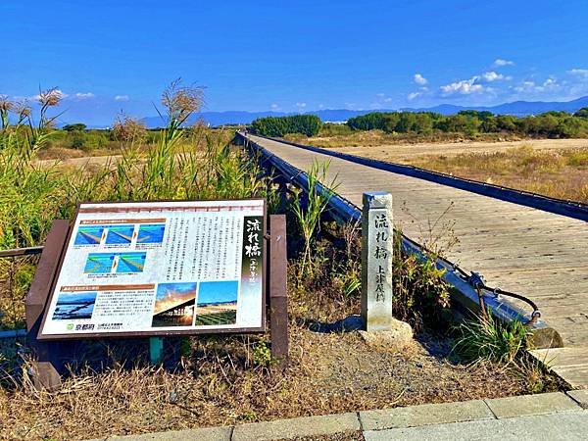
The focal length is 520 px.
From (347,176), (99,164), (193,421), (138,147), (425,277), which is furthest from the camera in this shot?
(347,176)

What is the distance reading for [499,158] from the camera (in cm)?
2402

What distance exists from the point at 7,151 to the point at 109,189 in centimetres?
117

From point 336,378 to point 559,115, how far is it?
6794 cm

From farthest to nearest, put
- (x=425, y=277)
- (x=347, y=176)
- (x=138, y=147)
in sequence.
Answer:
(x=347, y=176) → (x=138, y=147) → (x=425, y=277)

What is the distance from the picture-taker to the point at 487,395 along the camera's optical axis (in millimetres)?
2697

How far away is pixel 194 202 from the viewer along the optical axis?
325 centimetres

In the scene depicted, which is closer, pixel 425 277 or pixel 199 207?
pixel 199 207

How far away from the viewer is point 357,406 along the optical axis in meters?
2.66

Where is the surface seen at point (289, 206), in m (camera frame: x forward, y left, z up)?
(8.02, 0.07, 0.22)

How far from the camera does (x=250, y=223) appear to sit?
3.15 metres

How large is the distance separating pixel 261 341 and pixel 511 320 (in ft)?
5.03

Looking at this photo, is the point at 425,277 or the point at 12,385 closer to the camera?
the point at 12,385

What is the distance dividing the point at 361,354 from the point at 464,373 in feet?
2.09

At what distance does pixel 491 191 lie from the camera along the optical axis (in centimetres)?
869

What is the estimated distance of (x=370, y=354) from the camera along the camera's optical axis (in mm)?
3293

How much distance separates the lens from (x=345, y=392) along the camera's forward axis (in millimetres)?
2830

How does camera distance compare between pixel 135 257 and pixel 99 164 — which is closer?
pixel 135 257

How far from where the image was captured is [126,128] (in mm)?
5535

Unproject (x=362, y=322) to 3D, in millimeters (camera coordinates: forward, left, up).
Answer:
(3602, -475, -715)

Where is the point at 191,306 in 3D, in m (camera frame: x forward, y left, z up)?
(2.74, 0.54, -0.46)

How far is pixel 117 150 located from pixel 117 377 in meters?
3.81

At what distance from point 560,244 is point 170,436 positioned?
443 centimetres
